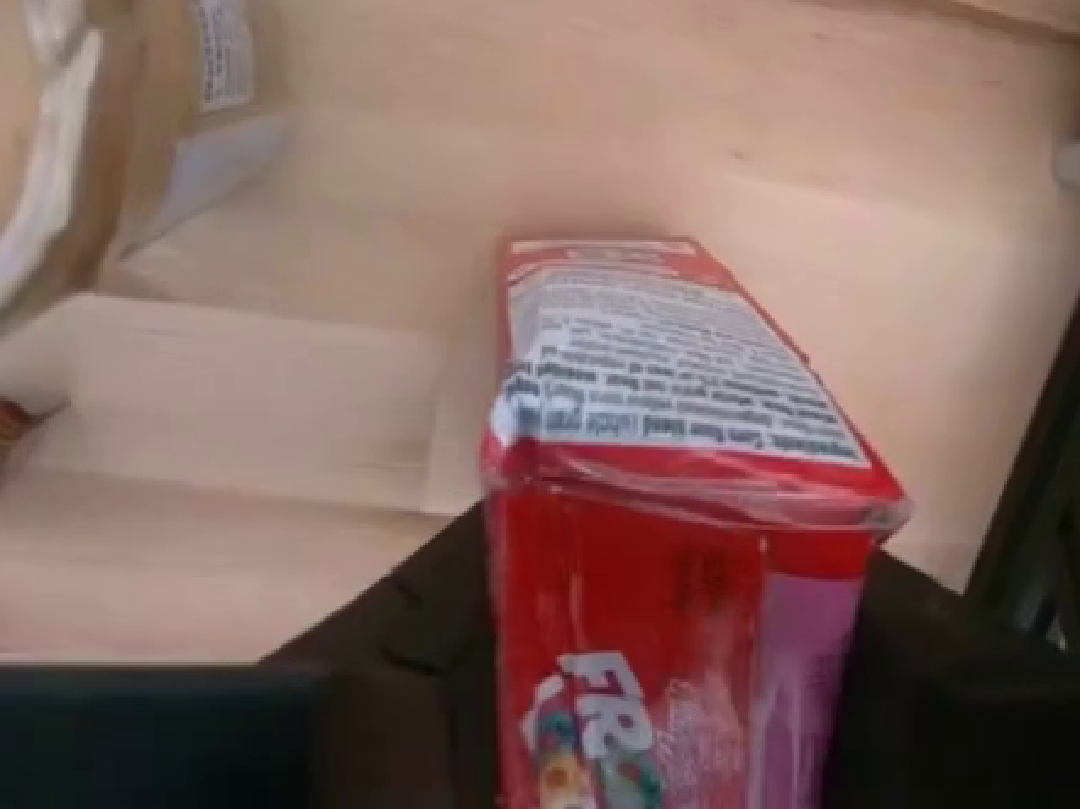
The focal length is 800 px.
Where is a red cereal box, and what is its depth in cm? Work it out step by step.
Location: (697, 502)
Endpoints: (489, 524), (897, 524)
Apparent span = 897 - 489 = 408 px
True span: about 3.6 cm
Depth = focal length * true span / apparent span = 800 * 3.6 / 408 = 7.1 cm
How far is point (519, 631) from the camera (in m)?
0.069
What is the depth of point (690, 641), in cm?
6.9
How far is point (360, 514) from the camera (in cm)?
19.4
